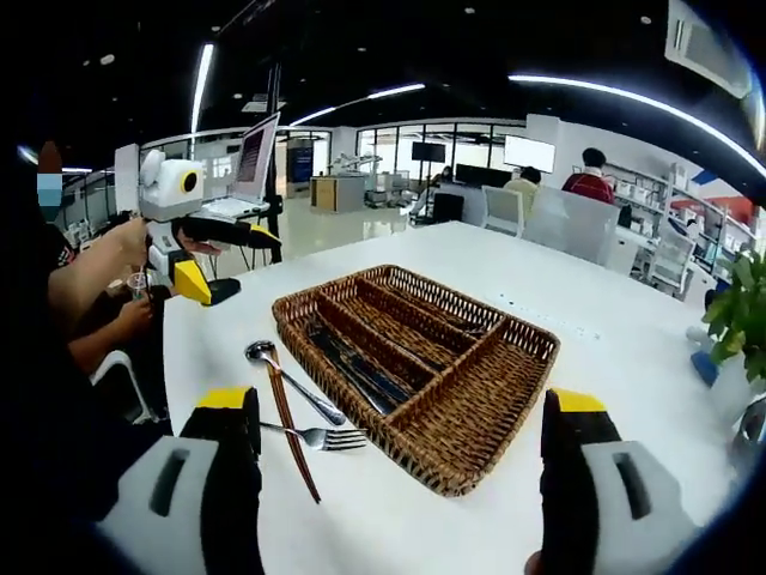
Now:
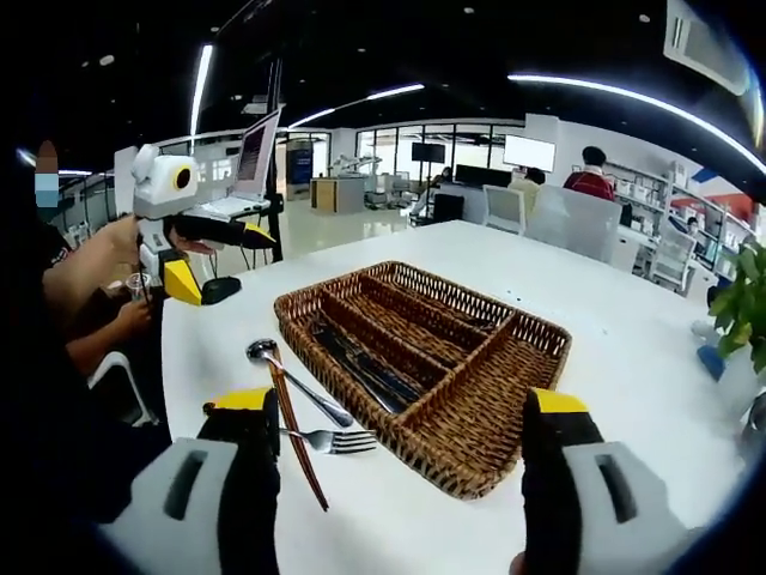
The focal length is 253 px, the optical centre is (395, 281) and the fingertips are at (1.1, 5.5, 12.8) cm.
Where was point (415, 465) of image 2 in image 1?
[402, 462]
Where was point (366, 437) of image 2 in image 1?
[357, 435]
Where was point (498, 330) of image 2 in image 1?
[488, 334]
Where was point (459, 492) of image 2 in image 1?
[441, 490]
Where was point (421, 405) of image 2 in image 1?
[409, 406]
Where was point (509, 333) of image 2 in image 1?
[499, 337]
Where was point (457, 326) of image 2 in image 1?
[448, 330]
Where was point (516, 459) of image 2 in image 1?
[496, 460]
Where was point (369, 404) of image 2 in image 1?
[360, 404]
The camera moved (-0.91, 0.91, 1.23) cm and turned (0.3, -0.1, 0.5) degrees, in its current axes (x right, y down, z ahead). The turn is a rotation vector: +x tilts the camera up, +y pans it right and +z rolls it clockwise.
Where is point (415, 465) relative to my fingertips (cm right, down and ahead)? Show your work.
In image 1: (402, 462)
Lens distortion: too large to triangulate
Depth by eye ~ 17.4 cm
Right of the camera ~ 1.7 cm
Down from the camera ~ 15.7 cm
Offset = (right, down, depth) - fingertips = (1.7, 15.7, 17.4) - (1.1, 5.5, 12.8) = (0.6, 10.2, 4.6) cm
Between the fingers? no
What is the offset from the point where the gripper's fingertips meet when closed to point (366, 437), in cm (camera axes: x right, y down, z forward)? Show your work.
In image 1: (357, 435)
Lens distortion: too large to triangulate
Depth by eye ~ 21.0 cm
Right of the camera ~ -2.8 cm
Down from the camera ~ 15.0 cm
Offset = (right, down, depth) - fingertips = (-2.8, 15.0, 21.0) - (1.1, 5.5, 12.8) = (-3.9, 9.5, 8.2) cm
Between the fingers? no
